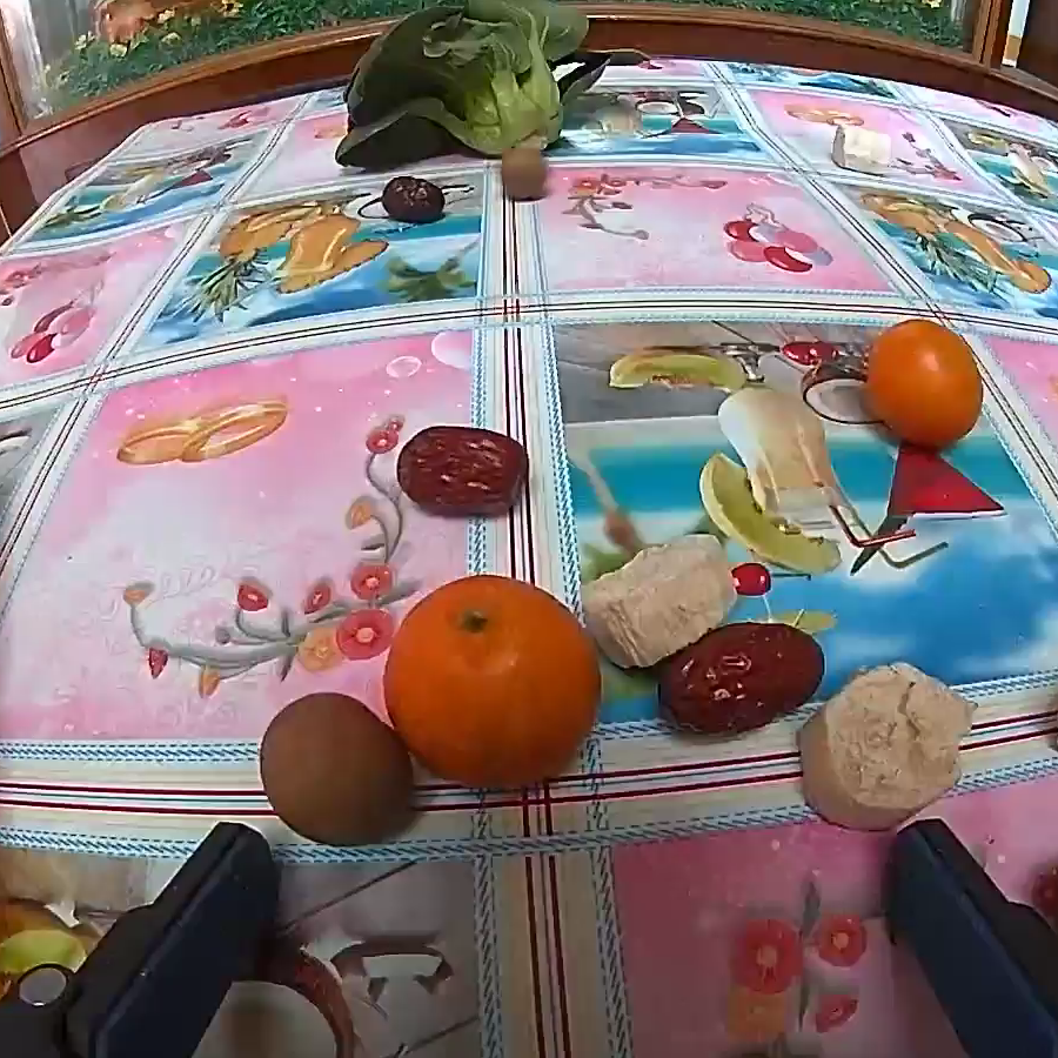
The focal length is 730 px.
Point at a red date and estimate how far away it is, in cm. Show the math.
Location: (738, 676)
Edge pixels: (729, 625), (753, 730)
Size in the image = √((753 - 729)² + (730 - 625)²) = 108 px
Actual size ≈ 1.8 cm
Distance from the camera = focal length · actual size / size in the image = 730 · 1.8 / 108 = 12.2 cm
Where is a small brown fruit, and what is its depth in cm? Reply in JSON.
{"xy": [522, 169], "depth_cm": 24.7}
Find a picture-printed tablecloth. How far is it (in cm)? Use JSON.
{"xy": [287, 504], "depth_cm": 15.9}
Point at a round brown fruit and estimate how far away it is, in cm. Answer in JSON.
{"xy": [337, 769], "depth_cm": 10.0}
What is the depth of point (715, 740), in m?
0.125
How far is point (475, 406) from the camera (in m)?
0.179
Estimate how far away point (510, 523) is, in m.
0.156
